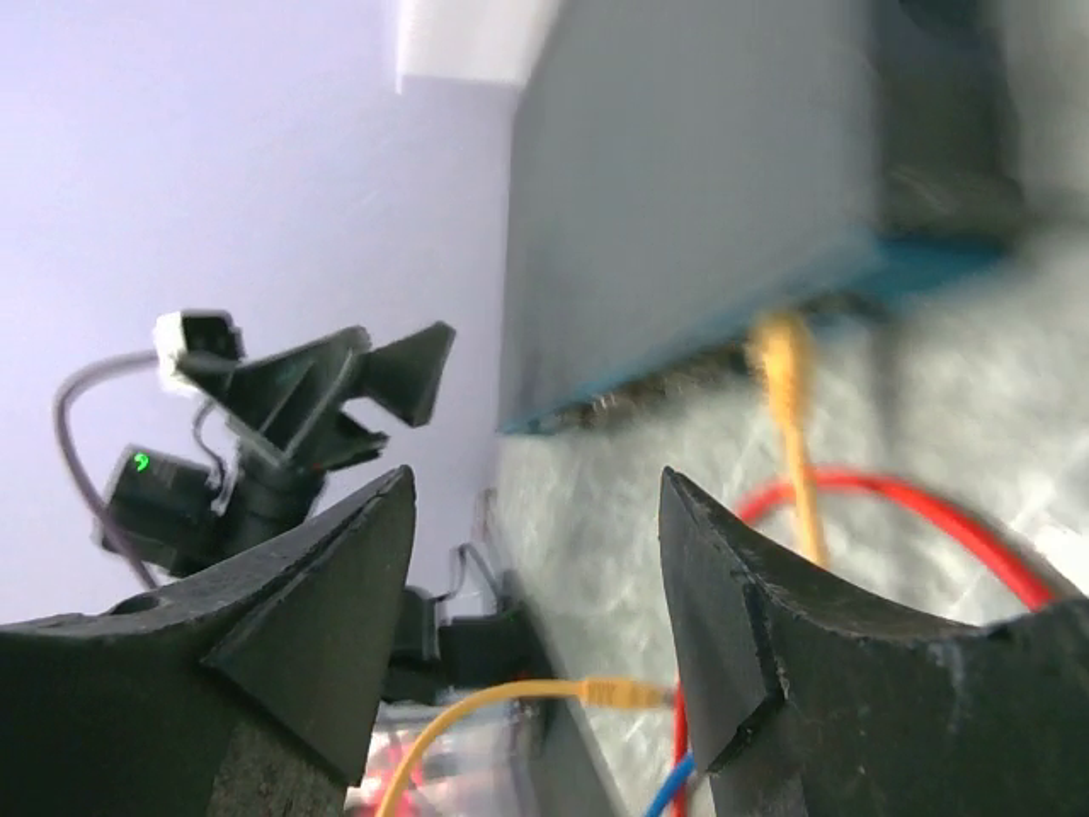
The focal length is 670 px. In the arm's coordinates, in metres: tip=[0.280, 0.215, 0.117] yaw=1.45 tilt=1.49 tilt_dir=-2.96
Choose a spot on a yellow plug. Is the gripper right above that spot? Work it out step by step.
Yellow plug: pixel (780, 349)
Going straight down, the gripper lands at: (917, 513)
Error right in the image ≈ -0.011 m
Error up in the image ≈ 0.049 m
Image right, in the arm's axes = (cos(yaw), sin(yaw)) = (cos(1.45), sin(1.45)) = (0.121, 0.993)
Image up, in the arm's axes = (-sin(yaw), cos(yaw)) = (-0.993, 0.121)
Move = error right * image right + error up * image up = -0.011 * (0.121, 0.993) + 0.049 * (-0.993, 0.121) = (-0.050, -0.005) m
Goal = tip + move = (0.280, 0.215) + (-0.050, -0.005) = (0.230, 0.210) m
Distance to move = sqrt((-0.050)^2 + (-0.005)^2) = 0.050 m
Lined up (within 0.02 m)? 0.050 >= 0.02, so no
